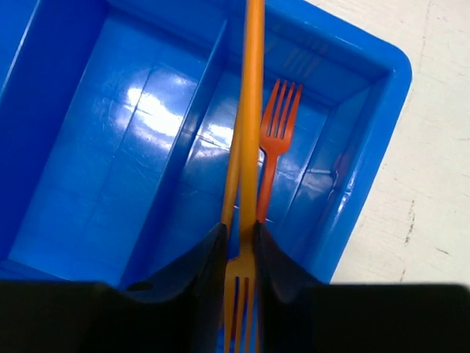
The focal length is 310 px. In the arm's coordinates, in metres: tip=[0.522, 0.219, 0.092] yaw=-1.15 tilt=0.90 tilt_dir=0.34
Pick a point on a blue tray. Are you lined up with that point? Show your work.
Blue tray: at (120, 91)
Where the gripper would land if lowered straight down: (240, 230)
Gap right in the picture ≈ -0.077 m
Gap up in the picture ≈ 0.085 m
Picture right, in the arm's axes = (cos(yaw), sin(yaw)) = (cos(-1.15), sin(-1.15)) = (0.408, -0.913)
Picture up, in the arm's axes = (-sin(yaw), cos(yaw)) = (0.913, 0.408)
Move = gap right × picture right + gap up × picture up = -0.077 × (0.408, -0.913) + 0.085 × (0.913, 0.408) = (0.046, 0.105) m
Target = tip + move = (0.522, 0.219) + (0.046, 0.105) = (0.568, 0.324) m
Length of the move = √(0.046² + 0.105²) = 0.115 m
Lined up (within 0.02 m)? 0.115 ≥ 0.02, so no
